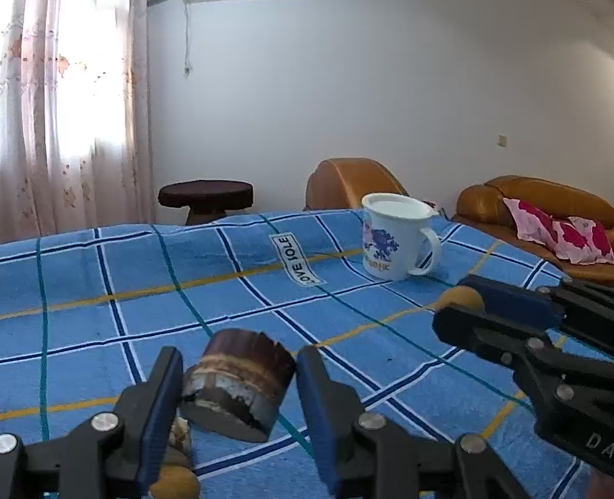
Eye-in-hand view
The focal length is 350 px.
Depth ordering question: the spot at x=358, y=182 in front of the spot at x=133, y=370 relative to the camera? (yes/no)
No
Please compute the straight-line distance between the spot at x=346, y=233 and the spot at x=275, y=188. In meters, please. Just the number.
2.073
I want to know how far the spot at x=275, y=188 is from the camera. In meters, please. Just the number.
2.528
